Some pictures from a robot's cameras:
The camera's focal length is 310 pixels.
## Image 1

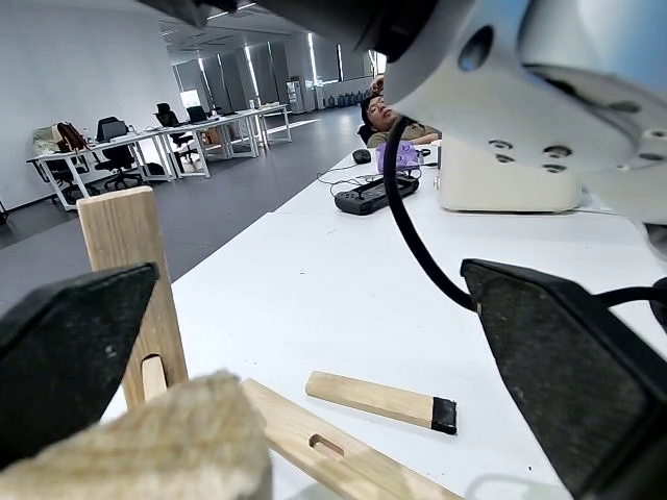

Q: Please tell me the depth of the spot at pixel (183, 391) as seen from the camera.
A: Approximately 2.5 inches.
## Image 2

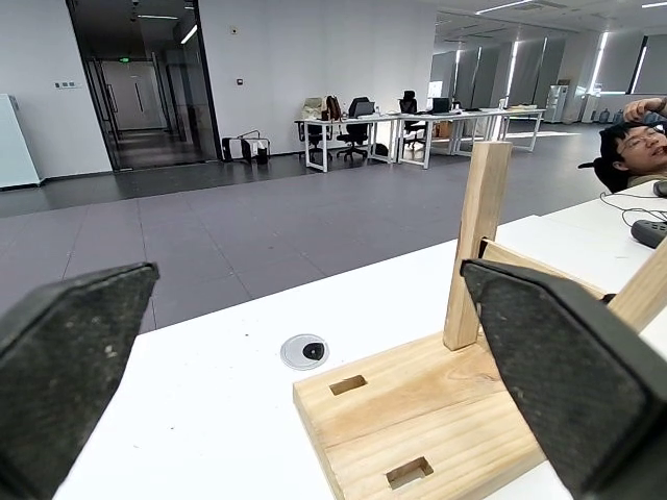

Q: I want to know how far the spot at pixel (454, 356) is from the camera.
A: Approximately 13.3 inches.
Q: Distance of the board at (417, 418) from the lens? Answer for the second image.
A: Approximately 10.8 inches.
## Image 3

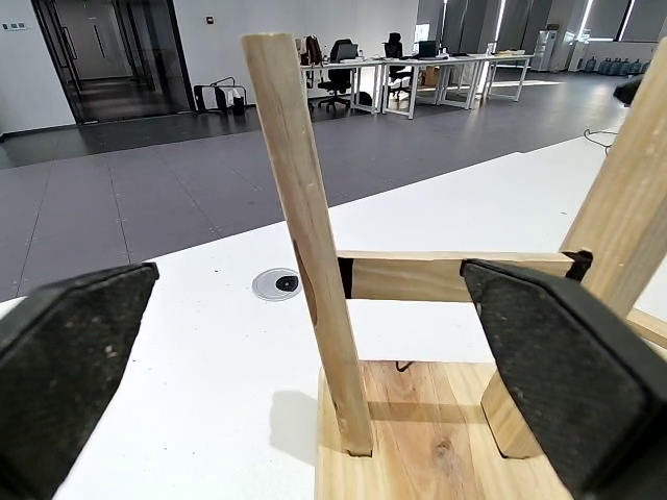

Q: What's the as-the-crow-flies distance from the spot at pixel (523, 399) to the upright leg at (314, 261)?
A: Approximately 3.2 inches.
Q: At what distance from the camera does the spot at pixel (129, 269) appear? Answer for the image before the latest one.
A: Approximately 3.3 inches.
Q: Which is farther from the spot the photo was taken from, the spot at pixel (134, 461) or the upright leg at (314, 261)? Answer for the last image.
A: The spot at pixel (134, 461).
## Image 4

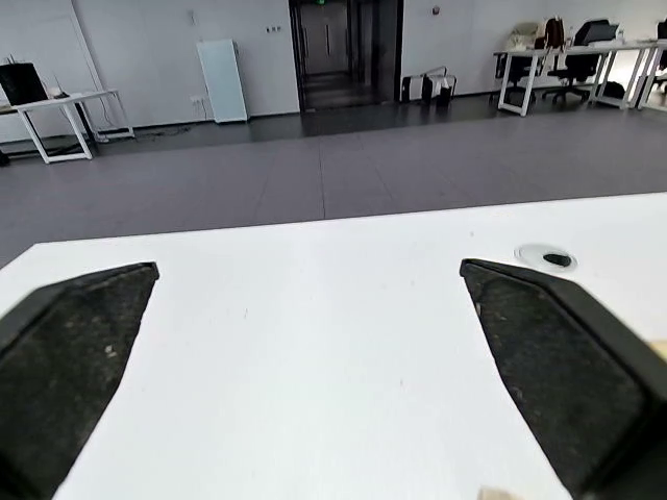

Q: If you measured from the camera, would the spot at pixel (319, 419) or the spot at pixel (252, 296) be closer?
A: The spot at pixel (319, 419).
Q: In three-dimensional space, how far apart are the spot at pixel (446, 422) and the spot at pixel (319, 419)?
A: Approximately 3.5 inches.
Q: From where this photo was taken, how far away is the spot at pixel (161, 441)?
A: Approximately 8.9 inches.
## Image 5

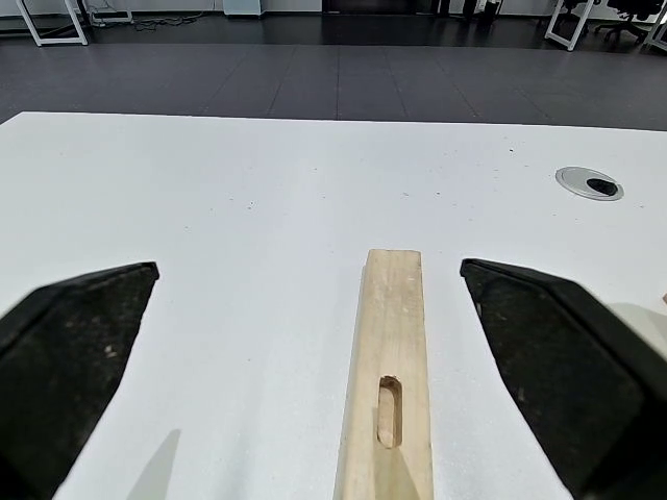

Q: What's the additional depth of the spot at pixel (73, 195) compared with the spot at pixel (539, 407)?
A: Approximately 9.7 inches.
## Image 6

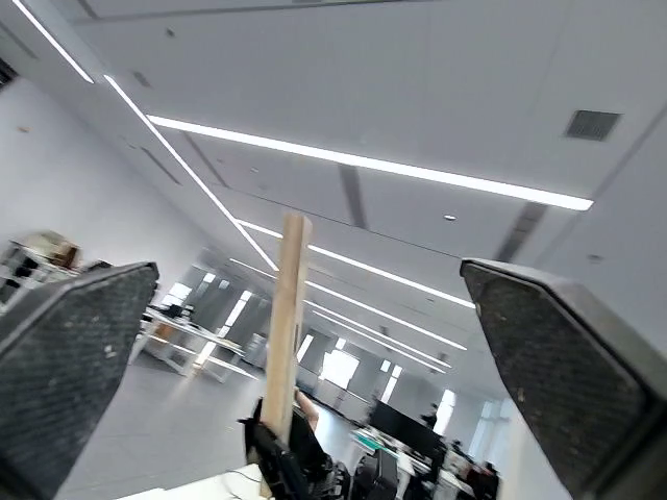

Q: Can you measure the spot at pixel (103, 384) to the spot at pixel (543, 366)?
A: Approximately 3.7 inches.
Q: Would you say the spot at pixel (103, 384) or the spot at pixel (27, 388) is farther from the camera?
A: The spot at pixel (103, 384).
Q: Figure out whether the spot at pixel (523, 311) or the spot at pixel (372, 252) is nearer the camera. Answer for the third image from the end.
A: The spot at pixel (523, 311).
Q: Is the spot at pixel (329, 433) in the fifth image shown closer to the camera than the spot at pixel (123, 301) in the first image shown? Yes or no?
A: No.
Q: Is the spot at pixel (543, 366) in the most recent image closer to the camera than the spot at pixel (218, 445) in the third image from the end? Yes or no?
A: Yes.
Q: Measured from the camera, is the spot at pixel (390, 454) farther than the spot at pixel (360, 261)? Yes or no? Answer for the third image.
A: Yes.
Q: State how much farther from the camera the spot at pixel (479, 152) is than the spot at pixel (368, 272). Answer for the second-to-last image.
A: Approximately 6.6 inches.
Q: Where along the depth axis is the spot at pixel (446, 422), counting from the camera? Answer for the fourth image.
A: Approximately 8.6 inches.
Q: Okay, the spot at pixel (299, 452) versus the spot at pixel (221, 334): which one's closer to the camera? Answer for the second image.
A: The spot at pixel (299, 452).
